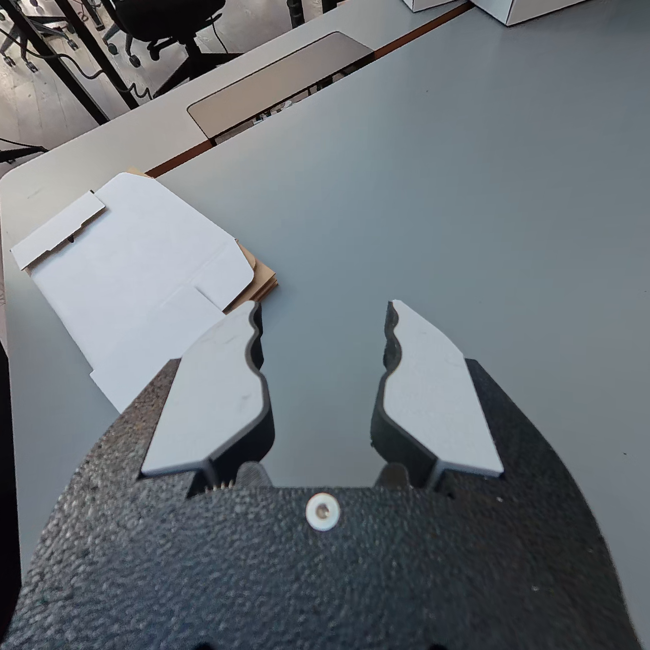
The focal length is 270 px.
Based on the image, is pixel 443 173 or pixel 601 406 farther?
pixel 443 173

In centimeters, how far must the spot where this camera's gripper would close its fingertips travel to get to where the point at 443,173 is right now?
21.4

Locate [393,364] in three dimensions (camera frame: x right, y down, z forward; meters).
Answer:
(0.024, 0.014, 0.095)

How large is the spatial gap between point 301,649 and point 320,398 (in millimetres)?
159

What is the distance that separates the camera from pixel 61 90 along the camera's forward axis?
7.002 ft

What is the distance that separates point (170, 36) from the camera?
4.457 feet

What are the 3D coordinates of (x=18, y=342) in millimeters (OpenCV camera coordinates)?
(-287, 16, 255)

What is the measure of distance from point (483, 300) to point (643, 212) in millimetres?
148

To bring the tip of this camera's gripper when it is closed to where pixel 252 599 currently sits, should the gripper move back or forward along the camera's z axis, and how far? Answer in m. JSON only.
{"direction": "back", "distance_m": 0.103}

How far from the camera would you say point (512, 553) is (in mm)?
44

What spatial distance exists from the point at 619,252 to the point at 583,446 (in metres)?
0.15

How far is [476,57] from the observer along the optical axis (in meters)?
0.33

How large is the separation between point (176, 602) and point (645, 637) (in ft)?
0.72

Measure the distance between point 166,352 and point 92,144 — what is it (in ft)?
1.25

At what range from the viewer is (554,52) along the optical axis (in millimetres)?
311

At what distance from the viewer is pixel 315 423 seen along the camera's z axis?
188mm

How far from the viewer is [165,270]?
0.790 feet

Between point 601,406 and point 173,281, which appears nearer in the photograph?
point 601,406

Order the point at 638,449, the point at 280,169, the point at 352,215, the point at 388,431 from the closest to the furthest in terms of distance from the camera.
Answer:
1. the point at 388,431
2. the point at 638,449
3. the point at 352,215
4. the point at 280,169

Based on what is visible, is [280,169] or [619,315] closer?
[619,315]

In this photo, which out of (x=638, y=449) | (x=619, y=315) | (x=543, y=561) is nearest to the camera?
(x=543, y=561)

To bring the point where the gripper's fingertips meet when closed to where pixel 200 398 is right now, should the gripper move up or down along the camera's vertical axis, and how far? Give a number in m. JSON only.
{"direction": "down", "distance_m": 0.031}

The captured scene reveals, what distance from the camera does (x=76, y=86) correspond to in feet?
4.25

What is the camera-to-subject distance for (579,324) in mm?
188

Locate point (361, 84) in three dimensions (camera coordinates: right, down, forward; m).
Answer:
(0.046, -0.301, 0.342)

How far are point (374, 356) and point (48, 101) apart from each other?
3350mm

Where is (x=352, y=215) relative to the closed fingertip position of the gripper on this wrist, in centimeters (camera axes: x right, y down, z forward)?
(2.7, -9.3, 11.6)
